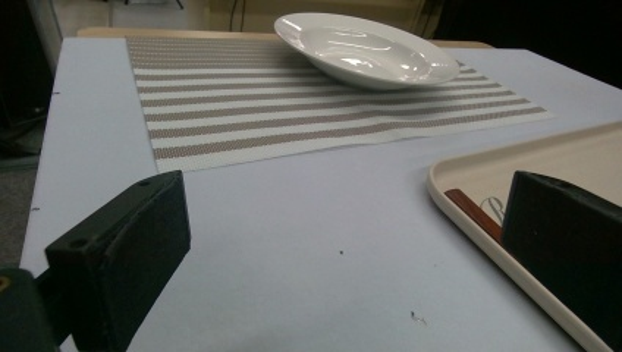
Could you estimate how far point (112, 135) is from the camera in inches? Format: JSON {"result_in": 8.2}
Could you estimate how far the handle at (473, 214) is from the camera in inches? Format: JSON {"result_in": 7.6}
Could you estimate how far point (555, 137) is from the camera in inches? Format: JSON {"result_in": 12.2}
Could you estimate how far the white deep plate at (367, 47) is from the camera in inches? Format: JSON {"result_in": 16.3}
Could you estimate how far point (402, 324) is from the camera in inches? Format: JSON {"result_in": 5.7}
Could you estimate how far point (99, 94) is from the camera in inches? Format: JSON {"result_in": 9.5}
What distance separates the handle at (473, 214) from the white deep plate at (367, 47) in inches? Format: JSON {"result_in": 11.6}
